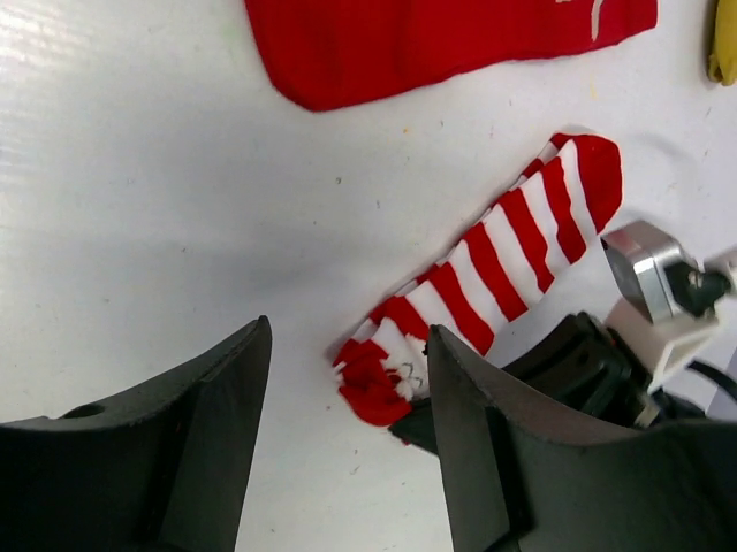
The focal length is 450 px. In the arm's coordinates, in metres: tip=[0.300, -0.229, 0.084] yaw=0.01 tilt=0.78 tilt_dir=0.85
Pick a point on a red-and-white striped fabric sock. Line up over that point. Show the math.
Red-and-white striped fabric sock: pixel (538, 229)
Going straight down, the gripper lands at: (266, 271)
Gap right in the picture ≈ 0.169 m
Gap up in the picture ≈ 0.004 m
Picture right, in the arm's axes = (cos(yaw), sin(yaw)) = (cos(0.01), sin(0.01)) = (1.000, 0.010)
Picture up, in the arm's axes = (-sin(yaw), cos(yaw)) = (-0.010, 1.000)
Move = gap right · picture right + gap up · picture up = 0.169 · (1.000, 0.010) + 0.004 · (-0.010, 1.000) = (0.169, 0.006) m
Goal = tip + move = (0.300, -0.229) + (0.169, 0.006) = (0.469, -0.223) m
Length of the move = √(0.169² + 0.006²) = 0.169 m
Lined up before the move (within 0.02 m)? 0.169 ≥ 0.02, so no
